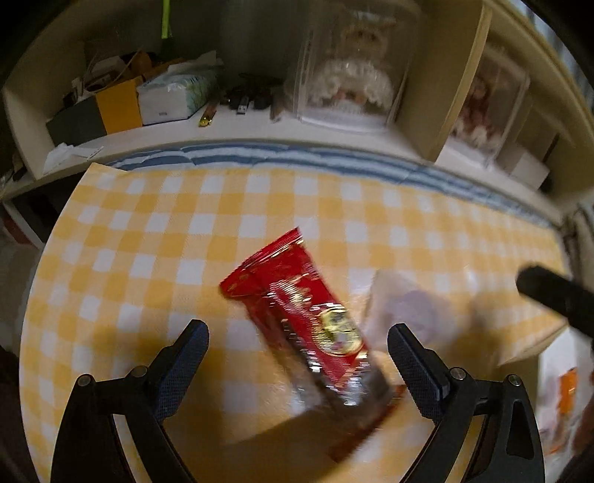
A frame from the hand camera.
Tell me which of pixel x=240, y=374 and pixel x=341, y=162 sits nearer to the lens. Answer in JSON.

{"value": "pixel x=240, y=374"}

distance camera pixel x=470, y=192
[millimeters] Answer in JSON.

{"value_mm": 206}

Quick one: depth of pixel x=246, y=283, in millimeters? Answer in JSON.

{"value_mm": 129}

What's the depth to pixel x=485, y=193, in millimeters? Answer in JSON.

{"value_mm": 215}

What's the camera depth reading for pixel x=439, y=376, in millimeters? Answer in JSON.

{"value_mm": 69}

Guess how far pixel x=427, y=74 is from the lens. [millimeters] Answer in JSON.

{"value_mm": 183}

